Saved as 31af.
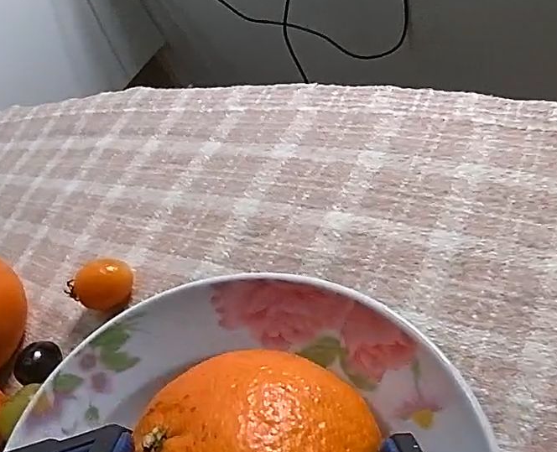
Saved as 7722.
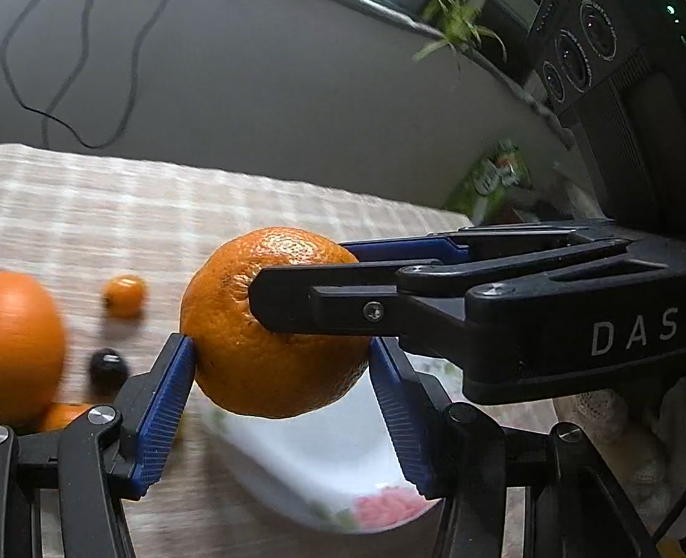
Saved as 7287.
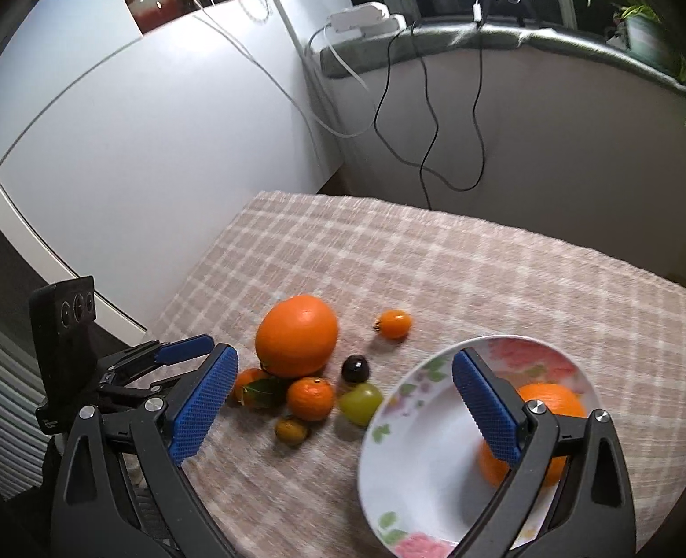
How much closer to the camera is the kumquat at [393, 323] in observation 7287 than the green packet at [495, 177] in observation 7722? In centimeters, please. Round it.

66 centimeters

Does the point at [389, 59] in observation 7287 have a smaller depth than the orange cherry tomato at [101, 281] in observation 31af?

nope

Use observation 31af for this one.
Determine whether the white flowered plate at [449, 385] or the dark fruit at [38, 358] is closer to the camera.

the white flowered plate

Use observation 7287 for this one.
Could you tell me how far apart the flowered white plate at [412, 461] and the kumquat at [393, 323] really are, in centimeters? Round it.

12 centimeters

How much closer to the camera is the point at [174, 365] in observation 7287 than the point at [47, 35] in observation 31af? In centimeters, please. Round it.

28 centimeters

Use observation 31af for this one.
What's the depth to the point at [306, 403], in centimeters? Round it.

11 centimeters

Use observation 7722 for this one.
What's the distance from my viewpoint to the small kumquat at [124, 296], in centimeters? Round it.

19 centimeters

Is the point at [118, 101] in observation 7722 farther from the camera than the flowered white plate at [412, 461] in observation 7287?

yep

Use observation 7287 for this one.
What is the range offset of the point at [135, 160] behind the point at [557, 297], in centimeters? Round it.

10 centimeters

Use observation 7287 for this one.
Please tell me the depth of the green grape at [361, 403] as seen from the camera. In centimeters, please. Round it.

19 centimeters

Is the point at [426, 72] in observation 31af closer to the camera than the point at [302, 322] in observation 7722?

nope

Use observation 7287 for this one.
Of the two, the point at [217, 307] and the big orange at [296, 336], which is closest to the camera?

the big orange at [296, 336]

